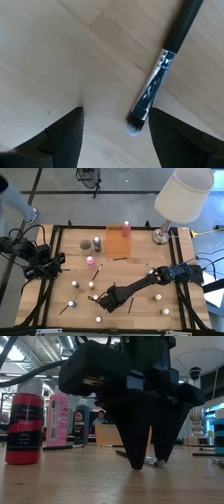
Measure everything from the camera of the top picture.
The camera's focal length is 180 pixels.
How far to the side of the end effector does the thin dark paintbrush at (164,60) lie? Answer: right by 23mm
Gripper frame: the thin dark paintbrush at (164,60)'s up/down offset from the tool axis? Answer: up by 33mm
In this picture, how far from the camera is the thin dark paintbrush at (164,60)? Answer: 98mm
